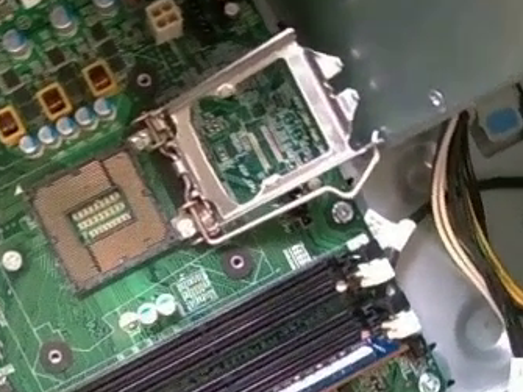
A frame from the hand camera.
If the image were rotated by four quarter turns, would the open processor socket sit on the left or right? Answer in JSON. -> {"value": "left"}
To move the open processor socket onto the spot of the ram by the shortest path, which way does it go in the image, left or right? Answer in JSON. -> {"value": "right"}
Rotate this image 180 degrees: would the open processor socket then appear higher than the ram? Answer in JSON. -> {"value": "no"}
